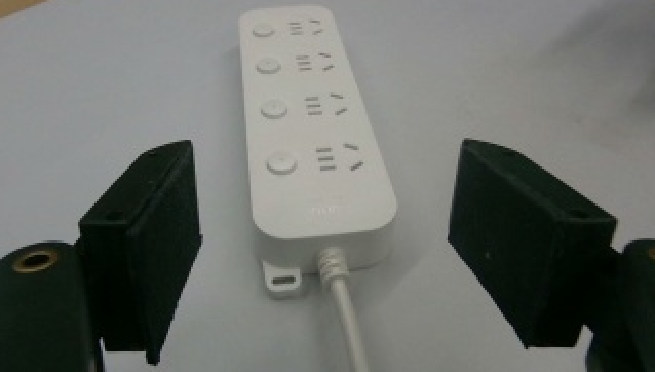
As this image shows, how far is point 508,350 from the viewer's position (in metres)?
0.195

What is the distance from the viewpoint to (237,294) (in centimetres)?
20.8

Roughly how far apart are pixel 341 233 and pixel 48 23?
340mm

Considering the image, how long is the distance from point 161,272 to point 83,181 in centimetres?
20.3

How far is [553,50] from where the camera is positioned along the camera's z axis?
351 mm

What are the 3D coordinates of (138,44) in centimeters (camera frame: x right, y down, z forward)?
(-15.2, -11.4, 34.8)

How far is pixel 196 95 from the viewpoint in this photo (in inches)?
12.06

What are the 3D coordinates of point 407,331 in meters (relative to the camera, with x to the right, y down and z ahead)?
(0.035, 0.065, 0.199)

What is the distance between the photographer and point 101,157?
26.6cm

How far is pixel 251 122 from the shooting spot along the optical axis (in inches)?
9.57

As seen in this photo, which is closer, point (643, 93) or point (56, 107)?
point (56, 107)

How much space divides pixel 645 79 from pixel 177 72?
0.333m

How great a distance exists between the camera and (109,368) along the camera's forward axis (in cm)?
18.2

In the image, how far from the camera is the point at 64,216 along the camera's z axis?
0.234 meters

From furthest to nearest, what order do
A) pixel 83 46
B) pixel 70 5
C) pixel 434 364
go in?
pixel 70 5 → pixel 83 46 → pixel 434 364

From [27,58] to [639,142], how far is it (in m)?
0.433

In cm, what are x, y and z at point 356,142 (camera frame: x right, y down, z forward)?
(1.4, -2.2, 23.5)

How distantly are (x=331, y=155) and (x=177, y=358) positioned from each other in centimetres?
11.9

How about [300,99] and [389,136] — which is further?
[389,136]

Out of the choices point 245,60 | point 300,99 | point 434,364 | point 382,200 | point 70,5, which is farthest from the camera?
point 70,5

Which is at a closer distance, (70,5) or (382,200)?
(382,200)

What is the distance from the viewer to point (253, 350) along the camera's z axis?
19.1cm

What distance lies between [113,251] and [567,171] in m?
0.261
